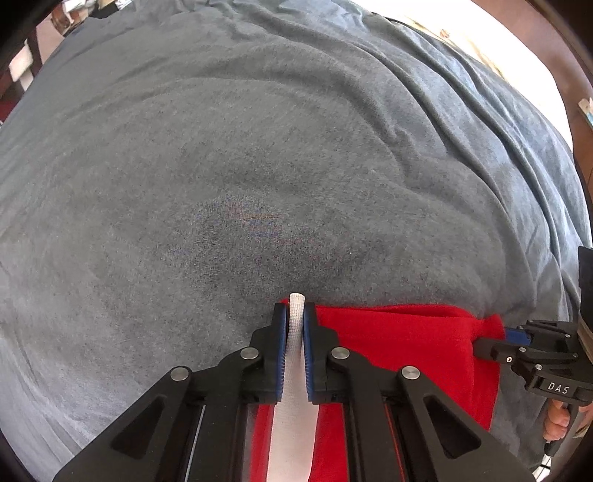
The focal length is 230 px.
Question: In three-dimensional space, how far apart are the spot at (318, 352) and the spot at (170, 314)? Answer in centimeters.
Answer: 8.2

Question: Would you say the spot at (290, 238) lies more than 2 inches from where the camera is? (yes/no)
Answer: Yes

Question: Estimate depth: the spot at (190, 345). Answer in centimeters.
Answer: 10.7

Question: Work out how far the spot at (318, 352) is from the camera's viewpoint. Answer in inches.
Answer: 3.3

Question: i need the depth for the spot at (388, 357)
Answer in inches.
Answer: 5.0

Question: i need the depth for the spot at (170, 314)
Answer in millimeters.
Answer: 110

